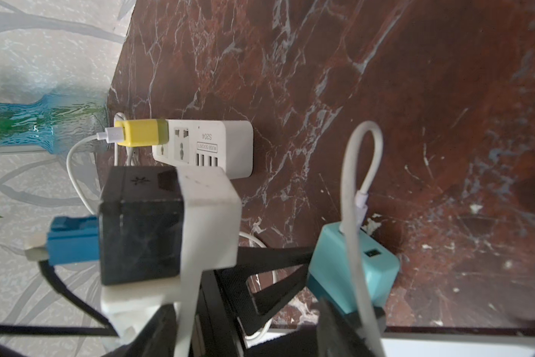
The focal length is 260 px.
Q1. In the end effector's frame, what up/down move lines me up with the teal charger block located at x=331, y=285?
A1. 38 mm down

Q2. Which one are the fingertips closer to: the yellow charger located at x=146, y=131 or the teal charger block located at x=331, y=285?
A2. teal charger block

